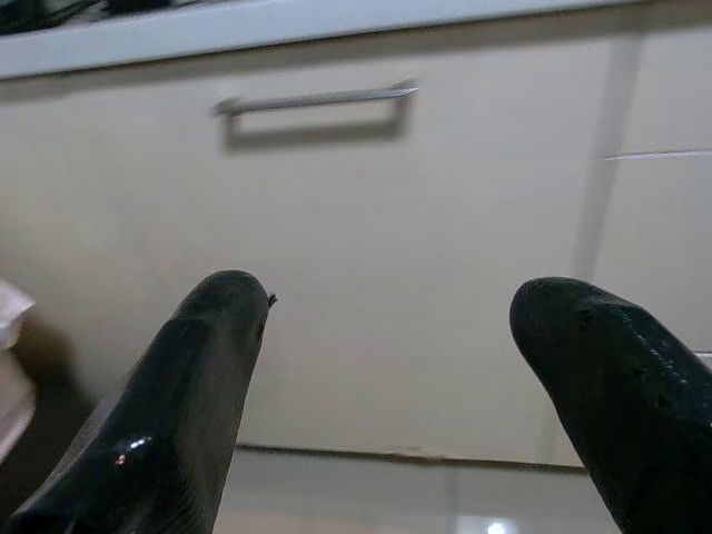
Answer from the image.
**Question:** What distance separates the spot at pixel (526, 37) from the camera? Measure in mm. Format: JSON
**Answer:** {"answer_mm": 370}

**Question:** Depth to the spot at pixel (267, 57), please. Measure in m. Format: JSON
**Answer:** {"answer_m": 0.418}

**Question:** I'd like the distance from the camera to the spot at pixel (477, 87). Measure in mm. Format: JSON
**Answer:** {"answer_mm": 395}

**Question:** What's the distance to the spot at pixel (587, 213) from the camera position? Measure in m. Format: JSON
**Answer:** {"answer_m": 0.440}

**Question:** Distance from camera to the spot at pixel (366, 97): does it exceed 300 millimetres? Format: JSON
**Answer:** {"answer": true}

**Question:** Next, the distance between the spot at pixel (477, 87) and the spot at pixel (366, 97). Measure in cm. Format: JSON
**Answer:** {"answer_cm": 9.9}

